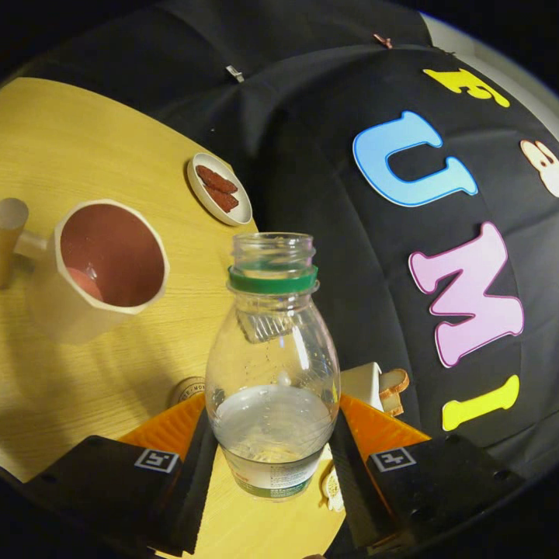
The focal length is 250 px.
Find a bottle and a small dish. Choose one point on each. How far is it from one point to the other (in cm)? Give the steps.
Bottle: pixel (272, 365), depth ≈ 8.9 cm
Small dish: pixel (220, 189), depth ≈ 53.1 cm
Offset across the image ≈ 32.3 cm
Depth offset = 53.1 - 8.9 = 44.2 cm
Straight-line distance = sqrt(offset across the image^2 + depth offset^2) = sqrt(32.3^2 + 44.2^2) = 54.7 cm
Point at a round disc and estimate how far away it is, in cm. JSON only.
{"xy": [186, 387], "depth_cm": 25.5}
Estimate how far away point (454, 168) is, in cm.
48.9
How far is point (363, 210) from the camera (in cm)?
60.1
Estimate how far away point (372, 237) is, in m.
0.600
